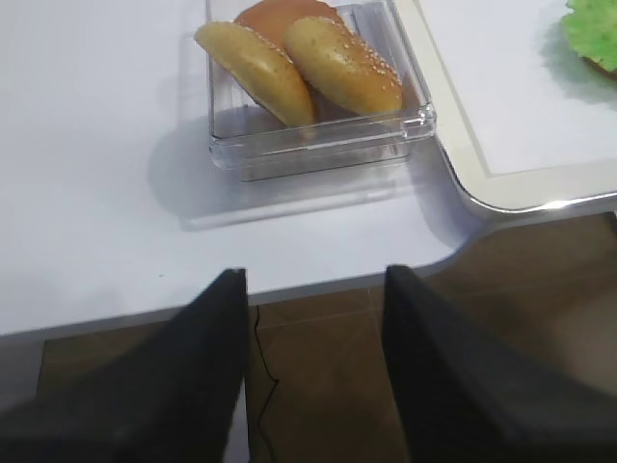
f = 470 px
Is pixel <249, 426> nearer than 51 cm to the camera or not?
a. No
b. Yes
a. No
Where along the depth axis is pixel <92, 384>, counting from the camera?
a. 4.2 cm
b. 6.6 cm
b. 6.6 cm
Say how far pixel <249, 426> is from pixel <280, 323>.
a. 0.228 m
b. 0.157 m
a. 0.228 m
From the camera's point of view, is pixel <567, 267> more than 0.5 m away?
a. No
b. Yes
b. Yes
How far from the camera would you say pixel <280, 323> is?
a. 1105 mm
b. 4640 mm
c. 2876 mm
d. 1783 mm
a. 1105 mm
